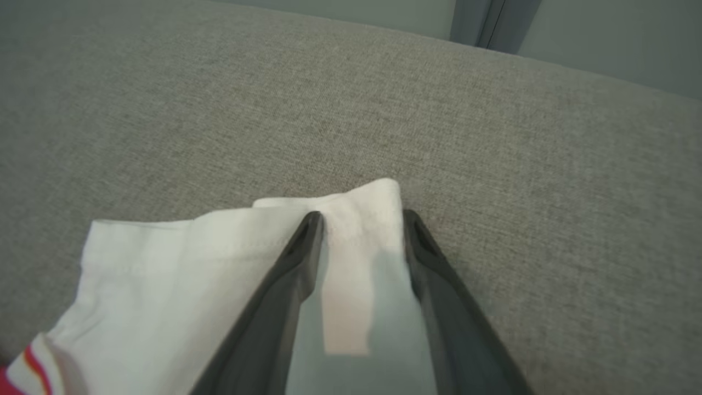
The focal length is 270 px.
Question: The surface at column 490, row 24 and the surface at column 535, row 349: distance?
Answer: It's about 35.5 cm.

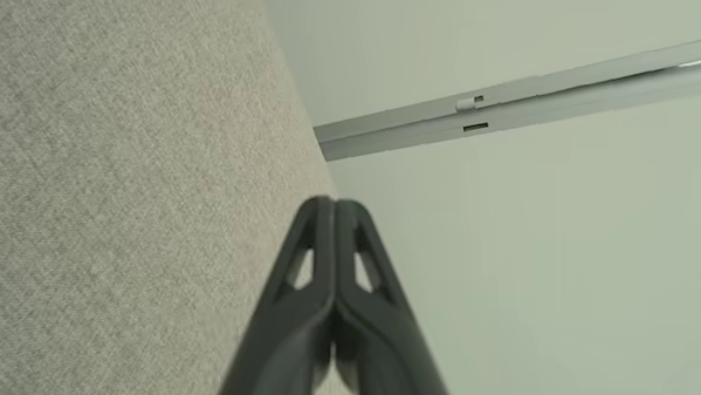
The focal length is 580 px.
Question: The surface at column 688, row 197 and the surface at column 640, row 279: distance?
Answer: It's about 16.0 cm.

